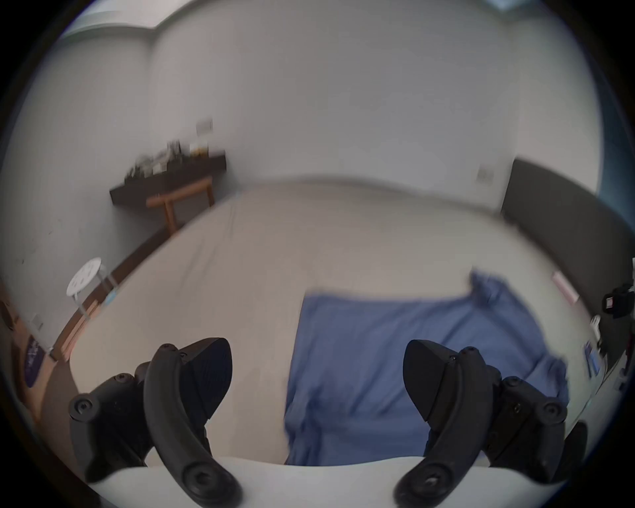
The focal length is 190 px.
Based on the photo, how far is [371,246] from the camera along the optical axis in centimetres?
58.1

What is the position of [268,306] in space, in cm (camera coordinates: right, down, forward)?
(-10.6, 11.1, 38.7)

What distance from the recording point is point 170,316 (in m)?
0.337

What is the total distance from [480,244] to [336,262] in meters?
0.654

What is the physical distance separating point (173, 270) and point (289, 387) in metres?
0.486

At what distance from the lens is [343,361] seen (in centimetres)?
28.8

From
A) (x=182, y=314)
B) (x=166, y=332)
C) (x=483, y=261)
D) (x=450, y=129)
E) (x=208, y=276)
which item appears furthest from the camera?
(x=450, y=129)

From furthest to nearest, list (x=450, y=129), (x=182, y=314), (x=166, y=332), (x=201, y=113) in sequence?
1. (x=201, y=113)
2. (x=450, y=129)
3. (x=182, y=314)
4. (x=166, y=332)

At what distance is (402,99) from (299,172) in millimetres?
877

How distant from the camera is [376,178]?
1.183 m

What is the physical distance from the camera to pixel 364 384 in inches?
9.88

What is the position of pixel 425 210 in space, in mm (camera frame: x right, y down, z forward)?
(567, -234, 868)

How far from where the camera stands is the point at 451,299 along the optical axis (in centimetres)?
38.9

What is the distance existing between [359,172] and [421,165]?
0.440 m

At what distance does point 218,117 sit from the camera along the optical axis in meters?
1.041

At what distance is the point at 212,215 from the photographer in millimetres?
789

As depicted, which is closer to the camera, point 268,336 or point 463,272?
point 268,336

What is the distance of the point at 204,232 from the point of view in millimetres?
654

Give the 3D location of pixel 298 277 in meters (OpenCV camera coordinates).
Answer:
(-0.047, 0.057, 0.460)

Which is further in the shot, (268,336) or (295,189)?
(295,189)

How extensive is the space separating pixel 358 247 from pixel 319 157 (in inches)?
34.63

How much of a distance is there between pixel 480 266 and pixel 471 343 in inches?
13.86
